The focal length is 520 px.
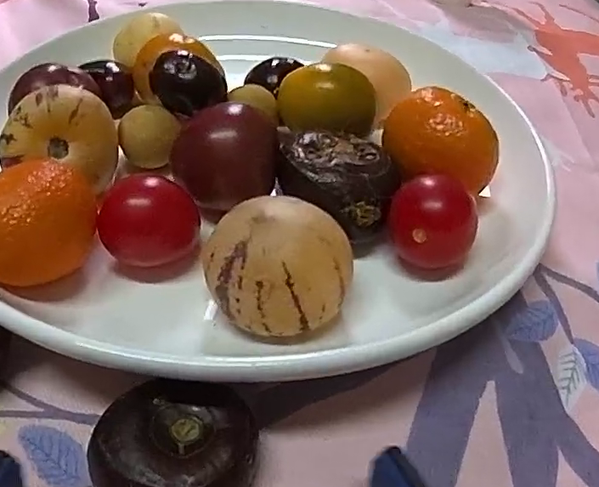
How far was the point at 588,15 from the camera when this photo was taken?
433mm

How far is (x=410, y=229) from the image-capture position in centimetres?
16.5

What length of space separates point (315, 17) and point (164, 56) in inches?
4.99

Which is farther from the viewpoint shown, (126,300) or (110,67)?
(110,67)

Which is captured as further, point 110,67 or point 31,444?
point 110,67

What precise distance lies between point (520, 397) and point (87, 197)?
151 mm

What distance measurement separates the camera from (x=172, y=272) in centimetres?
17.0

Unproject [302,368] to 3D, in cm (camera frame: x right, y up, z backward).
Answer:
(0.1, -2.8, -11.6)

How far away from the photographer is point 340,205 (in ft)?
0.562

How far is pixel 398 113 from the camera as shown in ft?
0.632

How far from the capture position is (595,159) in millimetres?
256

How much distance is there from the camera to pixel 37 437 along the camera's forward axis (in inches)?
5.17

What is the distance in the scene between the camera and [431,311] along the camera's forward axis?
0.158 metres

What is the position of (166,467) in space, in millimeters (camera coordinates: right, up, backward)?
(-30, -52, -111)

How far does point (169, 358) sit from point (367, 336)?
6.3 cm

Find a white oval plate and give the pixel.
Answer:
[432, 306]

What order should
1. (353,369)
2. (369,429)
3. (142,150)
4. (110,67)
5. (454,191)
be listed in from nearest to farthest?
(353,369) < (369,429) < (454,191) < (142,150) < (110,67)

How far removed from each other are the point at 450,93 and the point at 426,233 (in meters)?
0.066
